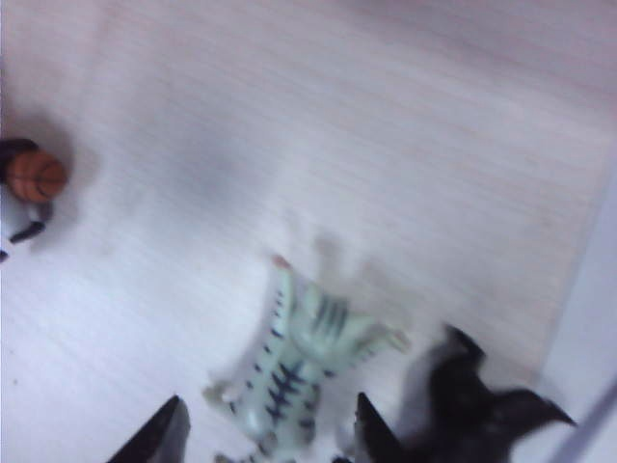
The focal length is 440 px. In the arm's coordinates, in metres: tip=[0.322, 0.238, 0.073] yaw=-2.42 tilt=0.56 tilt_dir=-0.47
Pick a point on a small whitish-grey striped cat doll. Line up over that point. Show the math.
Small whitish-grey striped cat doll: at (315, 338)
Going straight down, the gripper lands at: (310, 353)
Offset right in the image ~ 0.002 m
Offset up in the image ~ 0.005 m
Image right, in the arm's axes = (cos(yaw), sin(yaw)) = (cos(-2.42), sin(-2.42)) = (-0.751, -0.661)
Image up, in the arm's axes = (-sin(yaw), cos(yaw)) = (0.661, -0.751)
Move = offset right * image right + offset up * image up = 0.002 * (-0.751, -0.661) + 0.005 * (0.661, -0.751) = (0.002, -0.005) m
Goal = tip + move = (0.322, 0.238) + (0.002, -0.005) = (0.324, 0.233) m
Distance to move = sqrt(0.002**2 + (-0.005)**2) = 0.005 m
Already lined up (within 0.02 m)? 0.005 < 0.02, so yes
